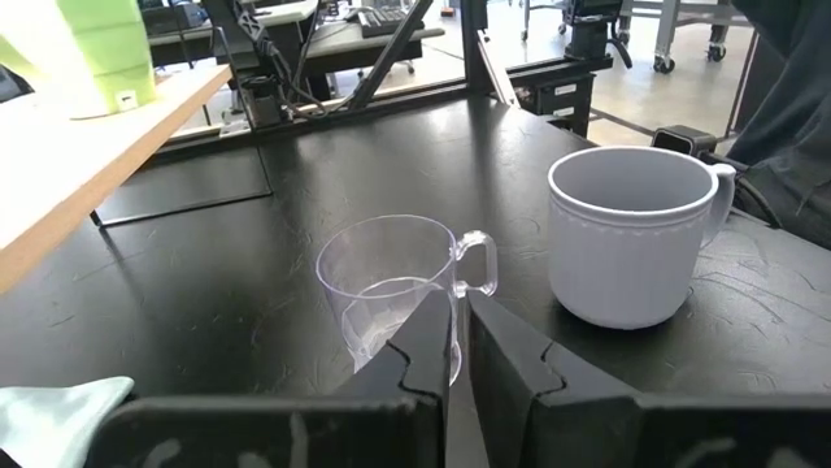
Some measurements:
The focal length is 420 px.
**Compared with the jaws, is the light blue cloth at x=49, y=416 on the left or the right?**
left

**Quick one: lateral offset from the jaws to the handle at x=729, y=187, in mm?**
right by 174 millimetres

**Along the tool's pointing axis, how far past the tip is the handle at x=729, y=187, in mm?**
148 millimetres

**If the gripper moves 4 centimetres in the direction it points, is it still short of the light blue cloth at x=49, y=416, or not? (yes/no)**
yes

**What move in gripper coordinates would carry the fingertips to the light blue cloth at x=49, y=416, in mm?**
left by 214 millimetres / down by 115 millimetres / forward by 85 millimetres

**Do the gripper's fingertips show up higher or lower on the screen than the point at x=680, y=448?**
higher

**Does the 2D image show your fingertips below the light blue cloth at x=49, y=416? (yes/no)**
no

